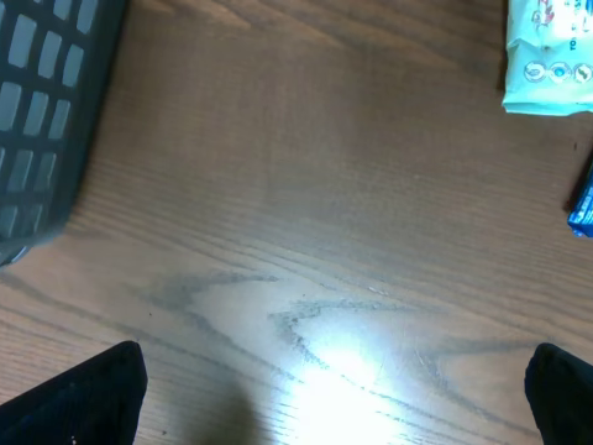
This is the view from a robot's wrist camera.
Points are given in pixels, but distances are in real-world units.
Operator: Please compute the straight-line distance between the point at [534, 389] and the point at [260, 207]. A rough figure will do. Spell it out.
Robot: ten inches
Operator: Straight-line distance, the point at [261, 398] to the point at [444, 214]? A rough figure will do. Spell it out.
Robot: eight inches
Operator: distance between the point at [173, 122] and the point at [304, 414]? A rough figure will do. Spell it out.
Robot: ten inches
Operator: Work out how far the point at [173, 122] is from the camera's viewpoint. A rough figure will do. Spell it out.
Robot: thirteen inches
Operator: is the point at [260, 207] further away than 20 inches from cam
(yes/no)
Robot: no
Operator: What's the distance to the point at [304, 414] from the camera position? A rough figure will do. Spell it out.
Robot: twelve inches
